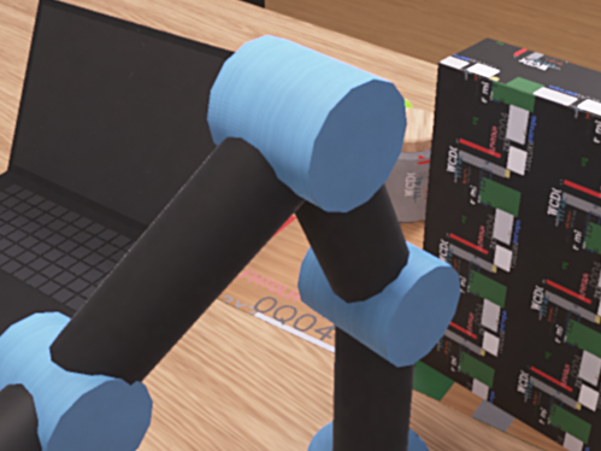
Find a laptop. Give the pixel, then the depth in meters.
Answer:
(58, 183), 0.993 meters

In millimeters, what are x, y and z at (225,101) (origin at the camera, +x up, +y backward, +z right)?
(61, -450, -37)

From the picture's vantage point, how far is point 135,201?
93.3 centimetres

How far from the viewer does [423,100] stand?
3.944 feet

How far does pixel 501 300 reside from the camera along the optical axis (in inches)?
27.34

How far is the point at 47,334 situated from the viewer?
50.4 cm

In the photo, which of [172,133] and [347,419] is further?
[172,133]

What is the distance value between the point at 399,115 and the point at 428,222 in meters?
0.274

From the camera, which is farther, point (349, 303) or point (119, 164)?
point (119, 164)

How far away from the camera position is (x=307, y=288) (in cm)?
57.1

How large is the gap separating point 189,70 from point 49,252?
23.0cm

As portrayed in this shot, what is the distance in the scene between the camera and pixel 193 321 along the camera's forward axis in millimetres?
484

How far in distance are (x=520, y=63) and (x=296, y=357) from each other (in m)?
0.318

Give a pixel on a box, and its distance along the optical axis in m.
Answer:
(567, 238), 0.627 m

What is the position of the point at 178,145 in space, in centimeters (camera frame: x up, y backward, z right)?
(8.0, -89.8, -12.1)

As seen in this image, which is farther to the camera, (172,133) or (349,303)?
(172,133)

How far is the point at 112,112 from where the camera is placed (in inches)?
37.11

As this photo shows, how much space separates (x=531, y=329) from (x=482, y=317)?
0.043m

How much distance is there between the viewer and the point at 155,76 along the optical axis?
908 mm
